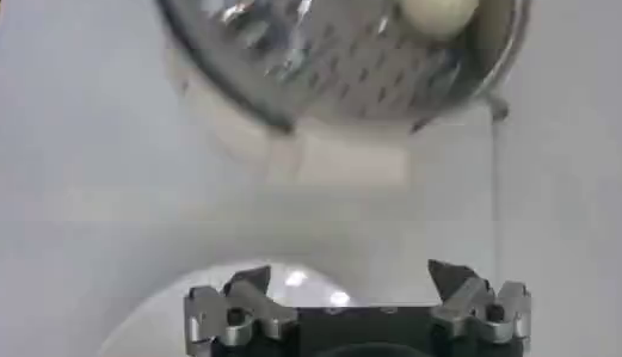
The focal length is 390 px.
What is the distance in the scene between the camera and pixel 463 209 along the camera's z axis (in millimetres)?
501

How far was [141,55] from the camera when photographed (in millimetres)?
414

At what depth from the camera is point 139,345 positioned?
1.174 ft

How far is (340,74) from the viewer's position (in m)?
0.32

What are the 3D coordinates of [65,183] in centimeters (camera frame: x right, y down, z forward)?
(-22.9, 0.5, 37.4)

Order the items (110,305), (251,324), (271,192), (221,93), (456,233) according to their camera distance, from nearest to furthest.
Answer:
1. (251,324)
2. (221,93)
3. (110,305)
4. (271,192)
5. (456,233)

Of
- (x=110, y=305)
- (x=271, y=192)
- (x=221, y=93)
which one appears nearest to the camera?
(x=221, y=93)

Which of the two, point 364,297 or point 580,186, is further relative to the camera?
point 580,186

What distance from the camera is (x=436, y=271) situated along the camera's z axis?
173 millimetres

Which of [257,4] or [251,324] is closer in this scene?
[251,324]

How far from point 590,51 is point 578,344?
408 mm

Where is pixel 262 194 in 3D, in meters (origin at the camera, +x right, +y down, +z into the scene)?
(-0.052, 0.017, 0.428)

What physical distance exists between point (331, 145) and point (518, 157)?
1.264ft

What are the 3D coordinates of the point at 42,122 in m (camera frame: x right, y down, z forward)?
(-0.252, -0.053, 0.377)

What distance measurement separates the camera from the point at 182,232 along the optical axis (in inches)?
15.64

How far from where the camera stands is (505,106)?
531 millimetres

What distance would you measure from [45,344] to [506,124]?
579 mm

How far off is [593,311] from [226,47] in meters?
0.57

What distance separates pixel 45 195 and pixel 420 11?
377mm

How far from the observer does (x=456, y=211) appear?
19.61 inches

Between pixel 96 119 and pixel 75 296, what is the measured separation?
0.17 metres

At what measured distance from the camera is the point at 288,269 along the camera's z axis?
0.40 metres

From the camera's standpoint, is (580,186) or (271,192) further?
(580,186)
